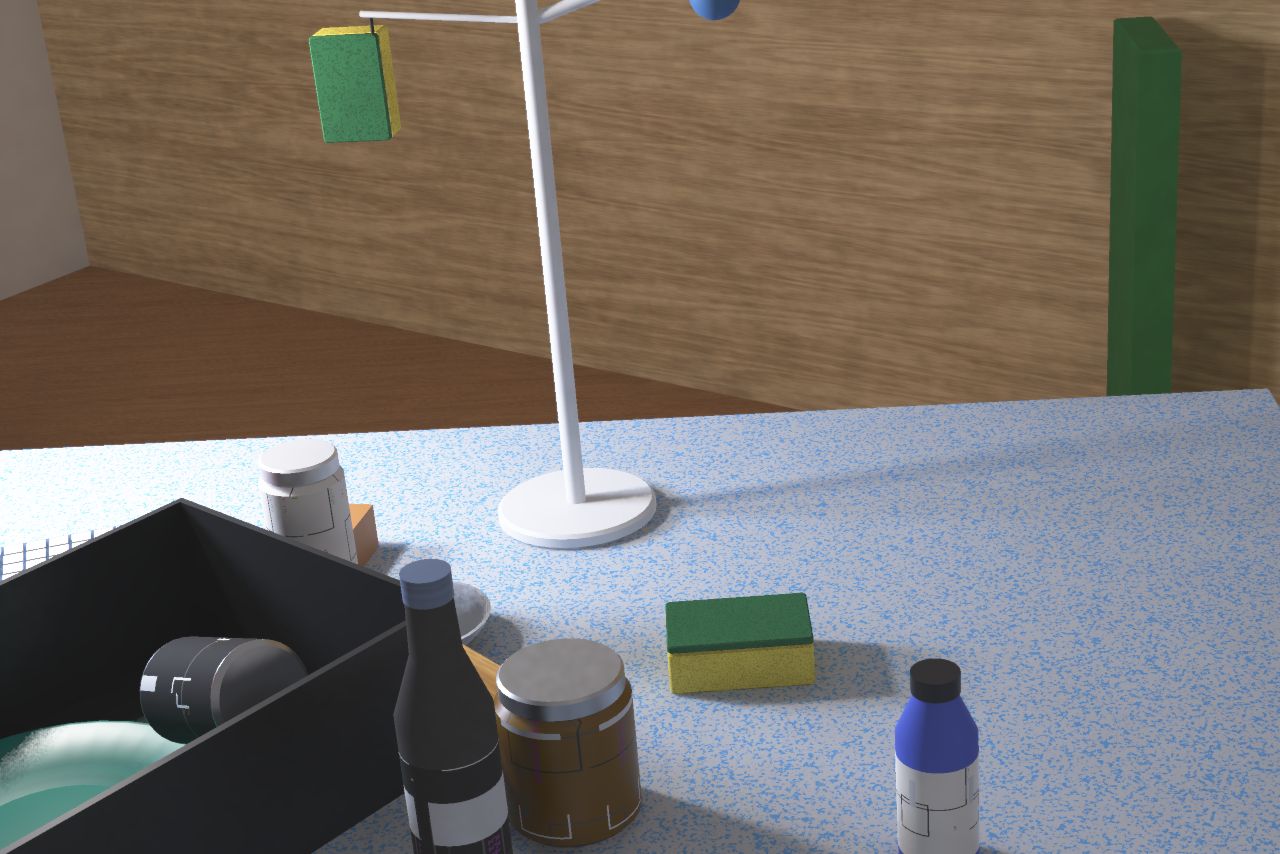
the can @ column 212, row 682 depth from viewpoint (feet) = 4.2
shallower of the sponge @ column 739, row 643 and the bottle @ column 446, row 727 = bottle
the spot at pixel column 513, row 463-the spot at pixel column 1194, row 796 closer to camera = spot at pixel column 1194, row 796
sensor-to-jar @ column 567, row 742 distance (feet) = 4.0
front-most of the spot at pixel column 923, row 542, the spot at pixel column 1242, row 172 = spot at pixel column 923, row 542
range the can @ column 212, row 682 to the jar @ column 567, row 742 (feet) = 0.8
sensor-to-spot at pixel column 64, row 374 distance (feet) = 14.7
